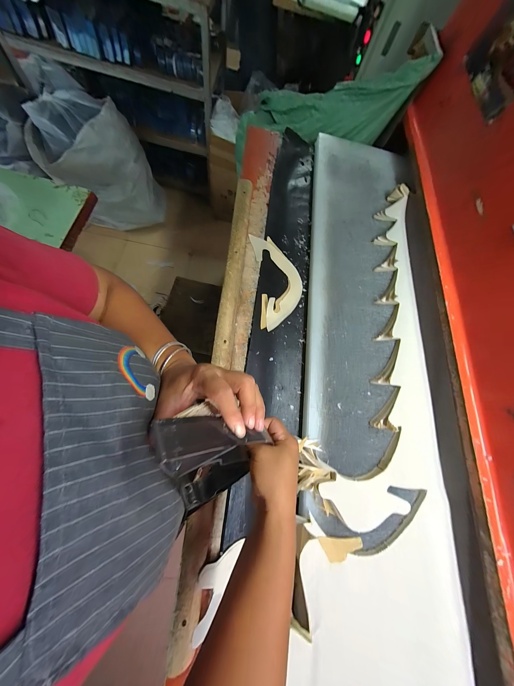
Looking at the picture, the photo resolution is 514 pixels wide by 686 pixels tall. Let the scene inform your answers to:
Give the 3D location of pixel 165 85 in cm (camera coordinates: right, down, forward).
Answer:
(-48.2, -134.8, 113.6)

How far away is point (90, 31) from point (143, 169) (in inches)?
19.18

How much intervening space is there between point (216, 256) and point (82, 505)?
171.1cm

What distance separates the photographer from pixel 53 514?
13.3 cm

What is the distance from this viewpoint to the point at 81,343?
0.191m

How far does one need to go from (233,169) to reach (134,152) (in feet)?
1.934

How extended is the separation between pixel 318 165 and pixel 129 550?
965 mm

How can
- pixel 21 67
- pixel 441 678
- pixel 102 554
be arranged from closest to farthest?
pixel 102 554
pixel 441 678
pixel 21 67

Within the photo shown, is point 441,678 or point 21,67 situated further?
point 21,67

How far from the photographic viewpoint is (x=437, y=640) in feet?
1.237

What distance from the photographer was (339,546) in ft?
1.244

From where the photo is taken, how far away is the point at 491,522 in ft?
1.151

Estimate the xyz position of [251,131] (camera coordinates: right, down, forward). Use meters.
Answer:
(-0.017, -0.711, 0.728)

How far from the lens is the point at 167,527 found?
203 millimetres

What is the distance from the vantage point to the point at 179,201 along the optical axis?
1.645 m

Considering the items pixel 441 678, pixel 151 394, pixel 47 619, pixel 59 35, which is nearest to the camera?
pixel 47 619

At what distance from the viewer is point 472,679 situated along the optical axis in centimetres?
34.8

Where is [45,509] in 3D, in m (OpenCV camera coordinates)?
(-0.129, 0.101, 0.132)

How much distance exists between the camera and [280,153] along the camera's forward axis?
72.6 centimetres

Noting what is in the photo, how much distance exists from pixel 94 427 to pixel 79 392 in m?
0.031

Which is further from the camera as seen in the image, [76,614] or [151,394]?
[151,394]

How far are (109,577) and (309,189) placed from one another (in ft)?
2.978

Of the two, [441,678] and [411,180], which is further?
[411,180]
